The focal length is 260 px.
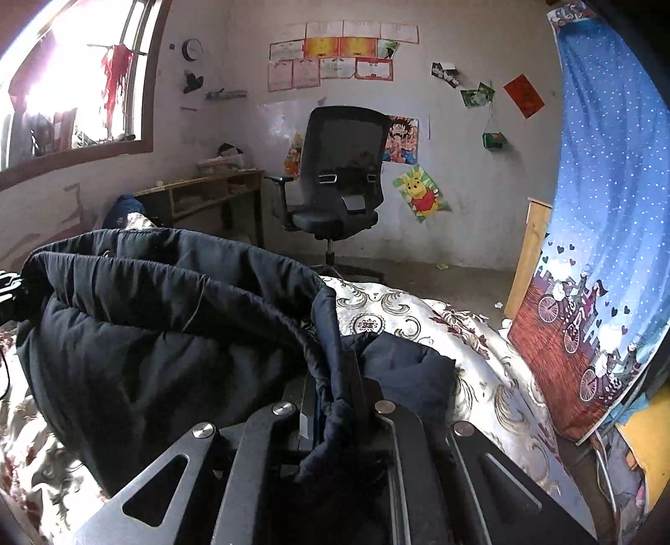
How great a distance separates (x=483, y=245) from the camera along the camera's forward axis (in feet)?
5.88

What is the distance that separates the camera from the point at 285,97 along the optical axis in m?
1.48

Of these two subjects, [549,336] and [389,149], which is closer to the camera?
[549,336]

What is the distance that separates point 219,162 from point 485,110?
1956 millimetres

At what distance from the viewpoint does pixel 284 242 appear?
203.6cm

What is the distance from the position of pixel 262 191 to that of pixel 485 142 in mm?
1757

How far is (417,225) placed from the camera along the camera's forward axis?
1.82 meters

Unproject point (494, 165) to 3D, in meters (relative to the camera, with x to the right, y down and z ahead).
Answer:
(1.245, -0.954, 1.486)

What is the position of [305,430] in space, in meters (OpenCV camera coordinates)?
(-0.008, 0.042, 0.070)

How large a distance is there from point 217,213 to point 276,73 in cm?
121.5

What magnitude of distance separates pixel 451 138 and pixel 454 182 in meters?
0.34

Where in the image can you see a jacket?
(167, 335)

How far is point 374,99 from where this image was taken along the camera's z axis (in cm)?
143.1

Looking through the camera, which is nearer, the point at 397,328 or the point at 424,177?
the point at 397,328

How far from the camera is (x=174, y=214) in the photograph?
35.77 inches

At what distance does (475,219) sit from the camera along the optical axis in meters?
1.71

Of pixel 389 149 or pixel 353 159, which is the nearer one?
pixel 353 159

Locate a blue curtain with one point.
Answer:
(602, 235)

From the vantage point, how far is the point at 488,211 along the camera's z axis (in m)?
1.66
